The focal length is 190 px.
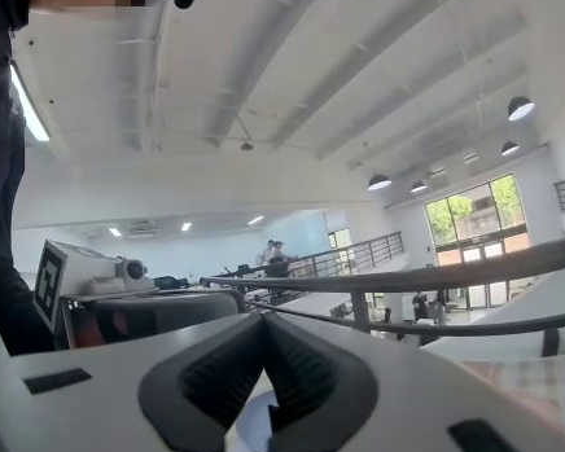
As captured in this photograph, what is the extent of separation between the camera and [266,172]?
4.141 m

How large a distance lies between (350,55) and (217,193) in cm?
318.5

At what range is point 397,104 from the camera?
10.726 ft

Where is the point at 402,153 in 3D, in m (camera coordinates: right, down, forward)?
(3.647, -2.137, 5.272)

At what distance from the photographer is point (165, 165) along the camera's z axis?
2972 mm

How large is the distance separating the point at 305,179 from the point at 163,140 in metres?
3.261

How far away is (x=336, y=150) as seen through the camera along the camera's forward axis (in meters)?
4.628

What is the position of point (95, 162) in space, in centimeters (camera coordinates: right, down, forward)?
(-307.2, -104.3, 229.1)

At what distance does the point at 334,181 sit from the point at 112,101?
17.120 feet

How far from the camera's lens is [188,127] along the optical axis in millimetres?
2819

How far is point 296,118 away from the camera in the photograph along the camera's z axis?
11.611 ft

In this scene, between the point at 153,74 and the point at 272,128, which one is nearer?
the point at 153,74

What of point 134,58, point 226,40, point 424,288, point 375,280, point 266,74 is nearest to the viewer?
point 424,288

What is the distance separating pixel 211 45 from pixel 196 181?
2.207 metres

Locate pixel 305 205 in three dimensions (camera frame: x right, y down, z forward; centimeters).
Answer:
(55.3, -49.9, 470.8)

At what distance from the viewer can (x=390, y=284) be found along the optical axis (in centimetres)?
72.2

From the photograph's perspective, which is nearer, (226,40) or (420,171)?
(226,40)

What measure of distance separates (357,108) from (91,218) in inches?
203.97

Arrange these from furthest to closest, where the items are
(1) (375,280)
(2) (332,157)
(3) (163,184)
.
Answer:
(2) (332,157)
(3) (163,184)
(1) (375,280)

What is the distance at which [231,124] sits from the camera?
292.3cm

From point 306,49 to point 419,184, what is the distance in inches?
201.35

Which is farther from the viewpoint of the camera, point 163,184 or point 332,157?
point 332,157

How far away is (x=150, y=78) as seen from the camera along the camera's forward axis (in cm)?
156.9
